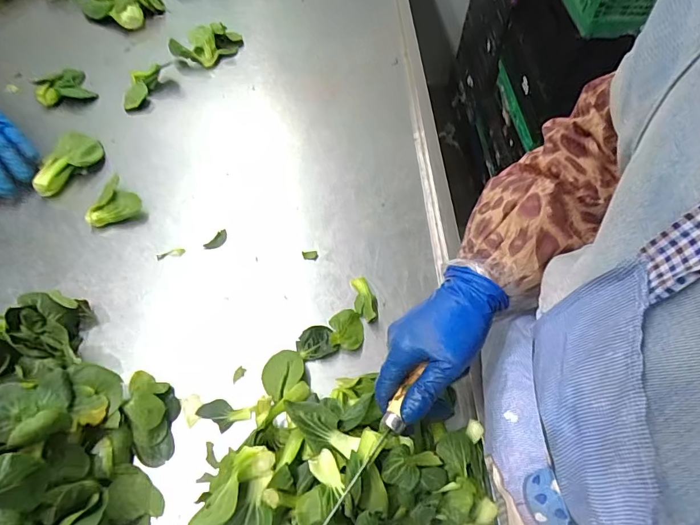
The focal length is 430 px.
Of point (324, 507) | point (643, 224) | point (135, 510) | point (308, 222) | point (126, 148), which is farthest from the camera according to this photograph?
point (126, 148)

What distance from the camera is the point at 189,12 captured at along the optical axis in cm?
102.2

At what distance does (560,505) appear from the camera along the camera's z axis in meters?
0.28

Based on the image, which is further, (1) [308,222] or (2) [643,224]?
(1) [308,222]

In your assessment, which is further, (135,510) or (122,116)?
(122,116)

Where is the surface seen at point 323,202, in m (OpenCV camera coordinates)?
(-0.034, -0.076, 0.545)

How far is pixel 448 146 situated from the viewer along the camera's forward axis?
68.16 inches

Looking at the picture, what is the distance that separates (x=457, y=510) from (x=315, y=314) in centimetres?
22.6

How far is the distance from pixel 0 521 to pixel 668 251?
1.366 feet

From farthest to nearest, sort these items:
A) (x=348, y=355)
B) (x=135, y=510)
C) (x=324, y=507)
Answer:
(x=348, y=355)
(x=135, y=510)
(x=324, y=507)

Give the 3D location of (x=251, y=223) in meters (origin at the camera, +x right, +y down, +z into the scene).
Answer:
(-0.120, -0.048, 0.524)

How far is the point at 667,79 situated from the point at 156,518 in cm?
47.8

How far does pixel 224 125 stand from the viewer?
62.7 centimetres

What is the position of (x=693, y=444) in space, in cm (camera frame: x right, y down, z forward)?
(12.9, 6.8, 16.1)

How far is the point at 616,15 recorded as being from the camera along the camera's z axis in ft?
2.91

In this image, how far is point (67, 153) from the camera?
0.54 meters

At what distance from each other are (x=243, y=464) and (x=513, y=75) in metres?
1.27

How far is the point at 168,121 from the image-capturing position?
2.054ft

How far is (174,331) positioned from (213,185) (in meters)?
0.20

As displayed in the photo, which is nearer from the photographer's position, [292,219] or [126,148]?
[292,219]

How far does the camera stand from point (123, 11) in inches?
26.86

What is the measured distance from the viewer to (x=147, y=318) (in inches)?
18.06

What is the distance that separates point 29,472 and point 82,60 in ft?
1.99
